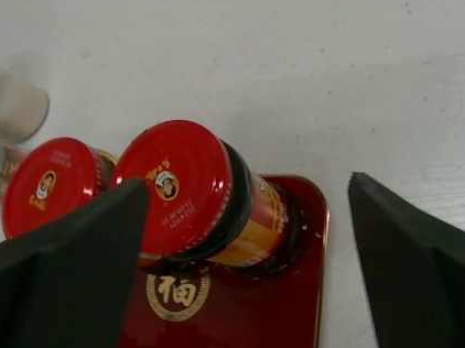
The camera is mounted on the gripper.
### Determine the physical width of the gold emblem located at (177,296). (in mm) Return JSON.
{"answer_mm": 33}

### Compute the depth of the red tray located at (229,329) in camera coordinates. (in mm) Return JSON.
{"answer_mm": 302}

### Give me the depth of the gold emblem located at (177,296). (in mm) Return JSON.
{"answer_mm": 326}

